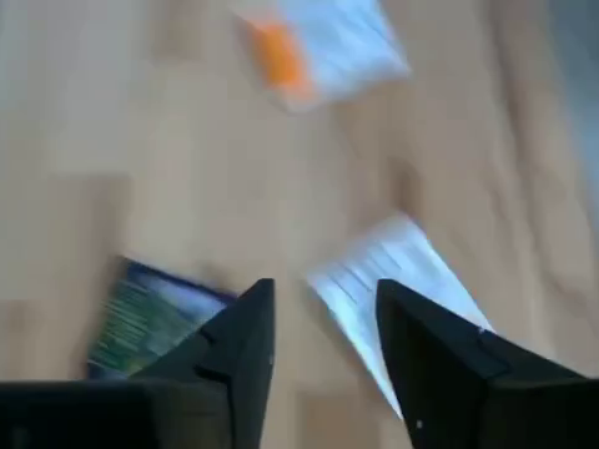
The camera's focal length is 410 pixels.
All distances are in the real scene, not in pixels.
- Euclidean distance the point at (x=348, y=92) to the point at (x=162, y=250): 14.1 cm.
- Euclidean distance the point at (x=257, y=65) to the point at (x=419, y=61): 10.0 cm.
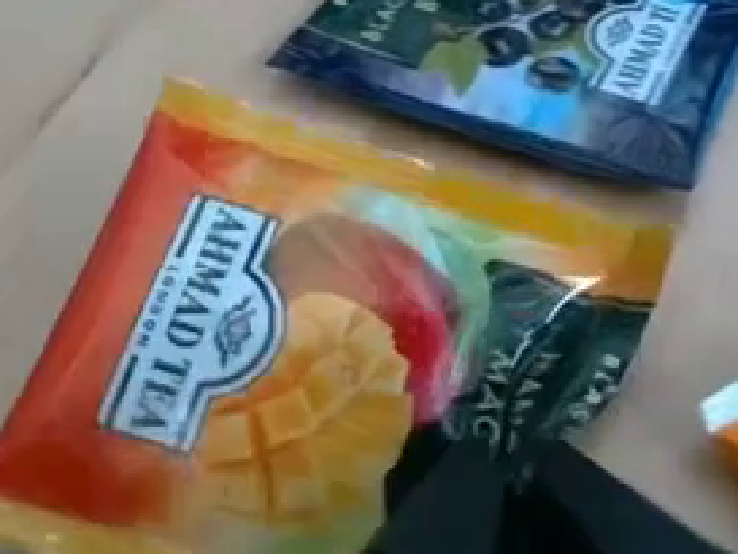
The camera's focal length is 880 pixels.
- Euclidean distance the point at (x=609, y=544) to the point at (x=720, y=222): 4.5 cm.
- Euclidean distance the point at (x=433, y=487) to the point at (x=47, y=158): 6.4 cm.
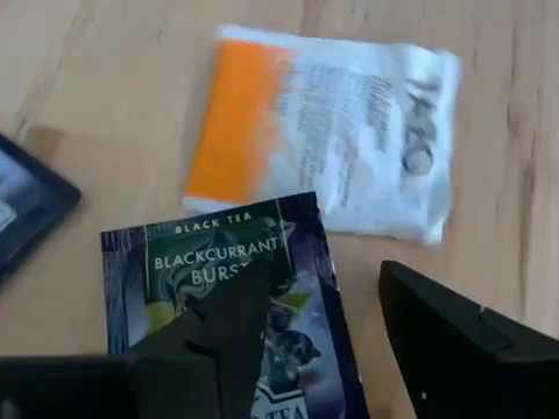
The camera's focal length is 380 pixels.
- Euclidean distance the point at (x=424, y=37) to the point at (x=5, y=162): 13.3 cm.
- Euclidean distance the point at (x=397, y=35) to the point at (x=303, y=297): 9.0 cm.
